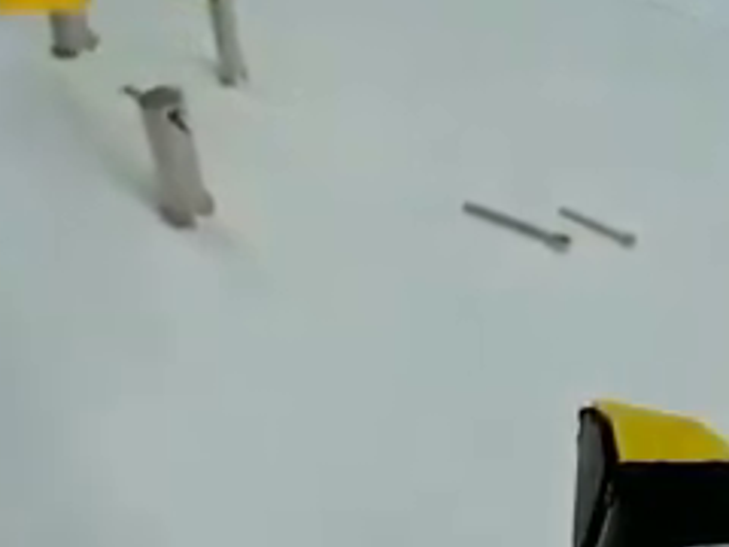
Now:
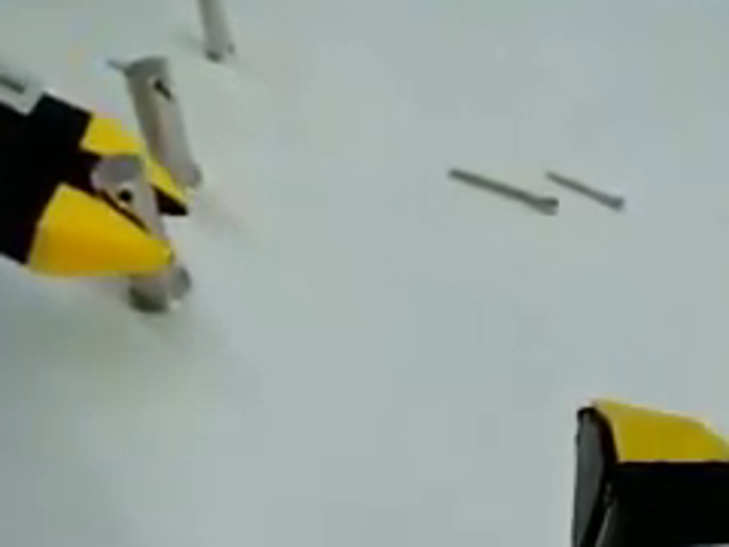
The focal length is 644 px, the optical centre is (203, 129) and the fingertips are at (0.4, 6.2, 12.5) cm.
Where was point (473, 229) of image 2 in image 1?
[484, 262]
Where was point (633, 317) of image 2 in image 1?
[639, 351]
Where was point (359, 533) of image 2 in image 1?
out of view
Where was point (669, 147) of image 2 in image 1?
[678, 180]
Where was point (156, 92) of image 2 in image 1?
[170, 123]
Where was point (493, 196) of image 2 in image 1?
[506, 231]
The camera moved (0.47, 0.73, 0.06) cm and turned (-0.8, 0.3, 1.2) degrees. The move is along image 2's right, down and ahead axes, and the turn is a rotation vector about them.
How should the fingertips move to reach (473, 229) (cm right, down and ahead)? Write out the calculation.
Match in image 1: (484, 262)
Lens distortion: too large to triangulate
Depth ≈ 24.7 cm
Right of the camera ≈ 11.1 cm
Down from the camera ≈ 4.1 cm
Offset = (right, down, depth) − fingertips = (11.1, 4.1, 24.7) − (0.4, 6.2, 12.5) = (10.7, -2.1, 12.2) cm
Between the fingers? no
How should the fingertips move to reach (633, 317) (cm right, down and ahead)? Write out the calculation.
Match in image 1: (639, 351)
Lens distortion: too large to triangulate
Depth ≈ 19.2 cm
Right of the camera ≈ 15.9 cm
Down from the camera ≈ 7.0 cm
Offset = (right, down, depth) − fingertips = (15.9, 7.0, 19.2) − (0.4, 6.2, 12.5) = (15.5, 0.8, 6.7) cm
Between the fingers? no
